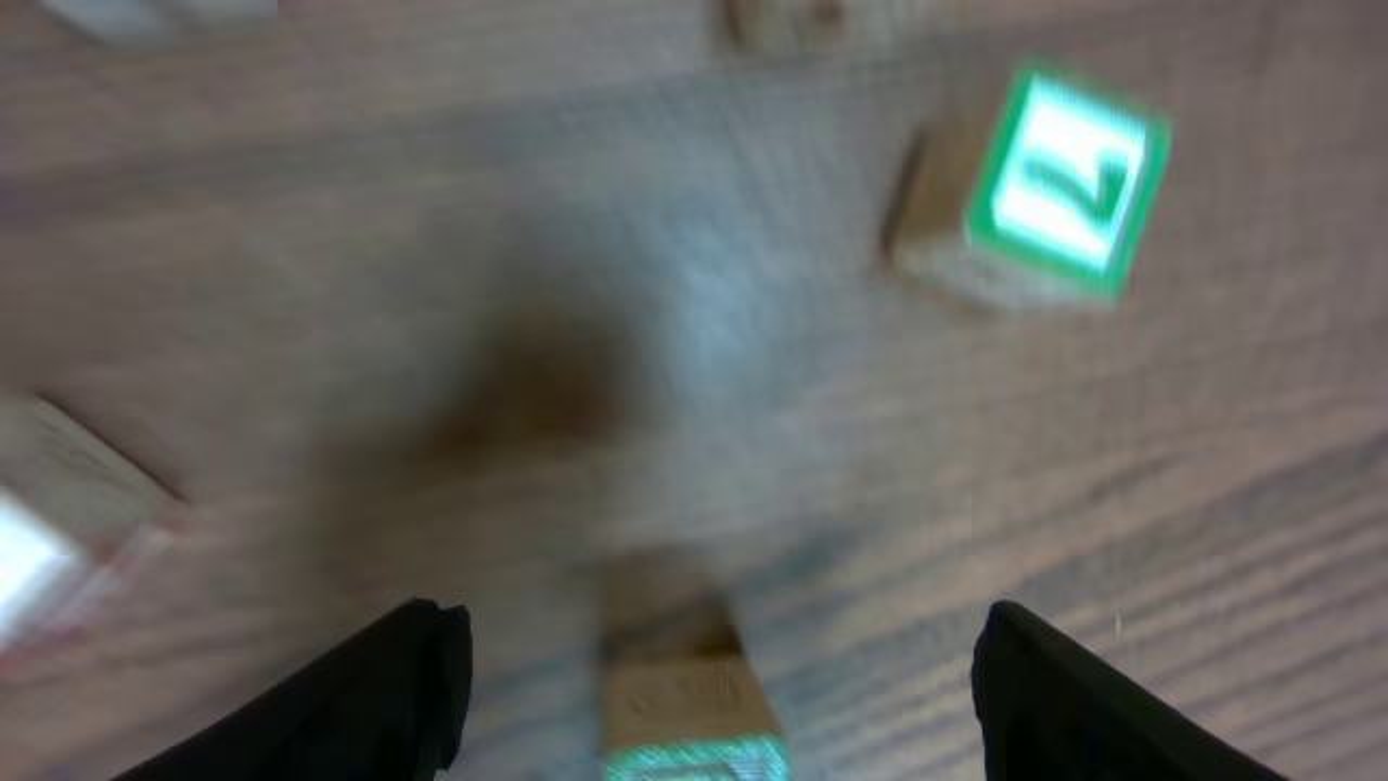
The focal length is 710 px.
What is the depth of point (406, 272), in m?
0.131
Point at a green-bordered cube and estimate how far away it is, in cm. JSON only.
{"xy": [1033, 187], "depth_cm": 11.4}
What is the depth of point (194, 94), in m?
0.124
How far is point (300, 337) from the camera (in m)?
0.129
